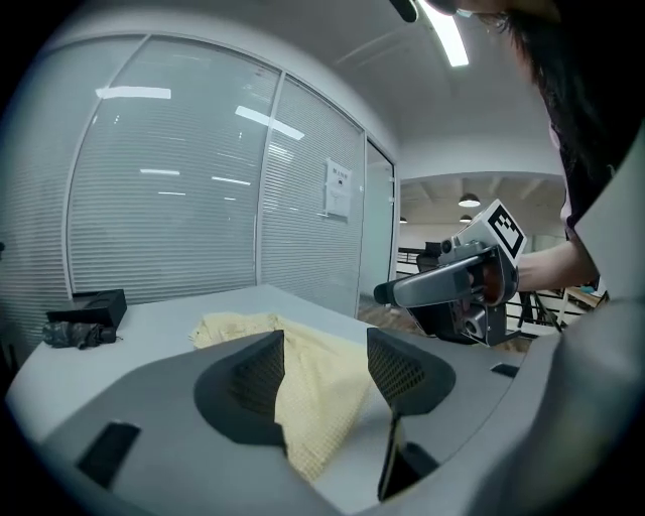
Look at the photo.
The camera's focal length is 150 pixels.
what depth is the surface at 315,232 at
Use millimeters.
Approx. 1160 mm
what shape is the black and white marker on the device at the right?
The marker is square.
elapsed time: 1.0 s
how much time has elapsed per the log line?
The elapsed time is 1.0 s.
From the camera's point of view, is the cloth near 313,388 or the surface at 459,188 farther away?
The surface at 459,188
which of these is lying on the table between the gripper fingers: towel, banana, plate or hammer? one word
Towel
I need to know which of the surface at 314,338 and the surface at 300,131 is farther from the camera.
The surface at 300,131
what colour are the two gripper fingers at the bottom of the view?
black or dark grey
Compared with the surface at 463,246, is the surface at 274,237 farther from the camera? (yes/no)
Yes
